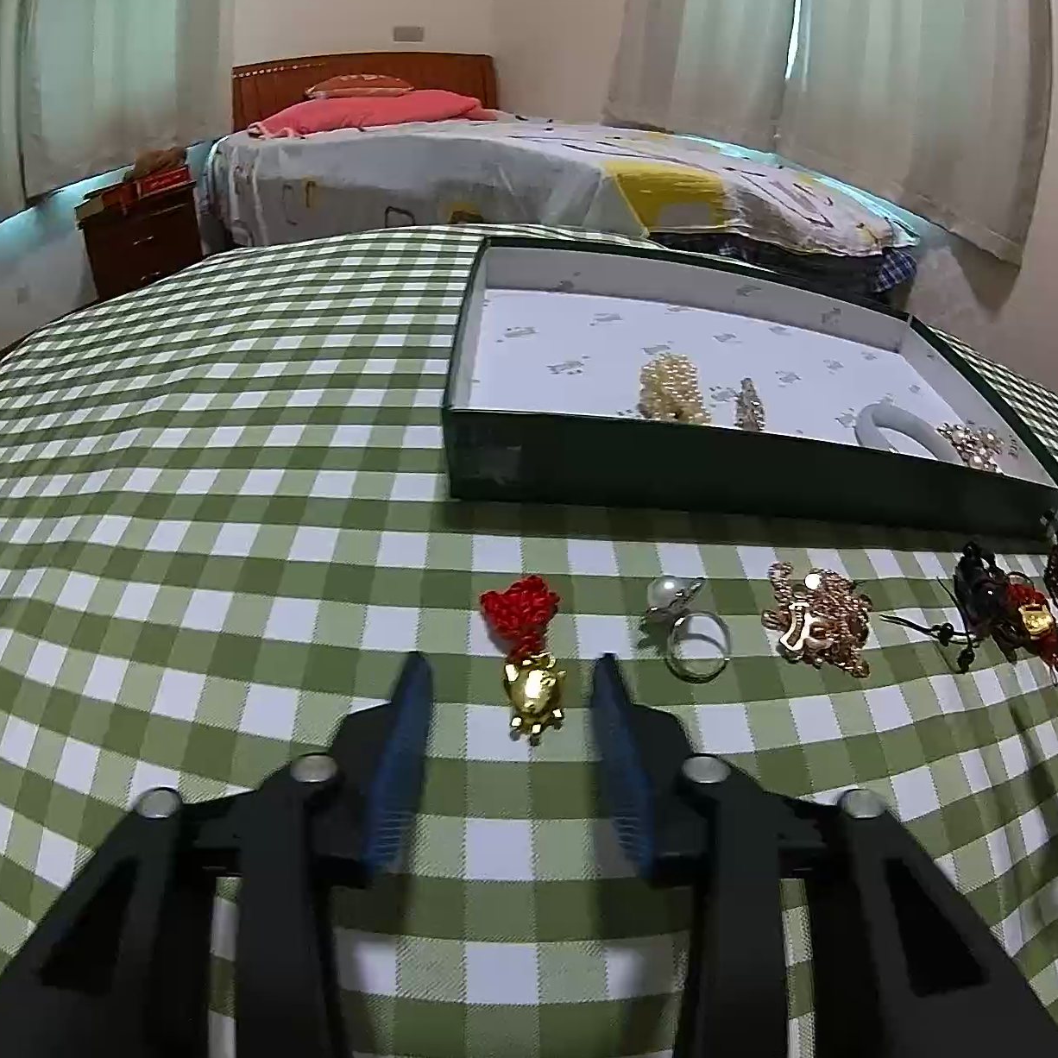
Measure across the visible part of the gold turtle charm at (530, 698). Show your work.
Actual span ≈ 1.3 cm
Opposite edges: (508, 698), (561, 698)
Span in the image = 561 - 508 = 53 px
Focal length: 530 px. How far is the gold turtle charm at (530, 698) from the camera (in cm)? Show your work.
Depth = focal length · actual span / span in the image = 530 · 1.3 / 53 = 13.0 cm
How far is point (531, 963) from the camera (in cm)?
8.4
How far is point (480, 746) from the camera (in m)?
0.119
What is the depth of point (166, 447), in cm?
19.4
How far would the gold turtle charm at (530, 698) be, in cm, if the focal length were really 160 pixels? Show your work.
Depth = focal length · actual span / span in the image = 160 · 1.3 / 53 = 3.9 cm
